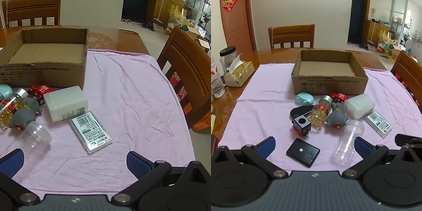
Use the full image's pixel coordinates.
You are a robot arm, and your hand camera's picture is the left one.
Input: Compute the depth of the white container near x=67, y=103 in camera coordinates. [centimetres] Tell me briefly.
Output: Roughly 31.5 centimeters.
Input: Compute the depth of the open cardboard box near x=38, y=74 in camera coordinates. [centimetres] Tell me briefly.
Output: Roughly 35.7 centimeters.
Input: Compute the depth of the pink cloth near x=135, y=100 in camera coordinates. [centimetres] Tell me briefly.
Output: Roughly 40.3 centimeters.
Input: Compute the depth of the labelled flat case near x=91, y=131 in camera coordinates. [centimetres] Tell me briefly.
Output: Roughly 31.4 centimeters.
Input: Compute the depth of the spot at pixel x=186, y=150 in camera coordinates. [centimetres] Tell me briefly.
Output: Roughly 32.6 centimeters.
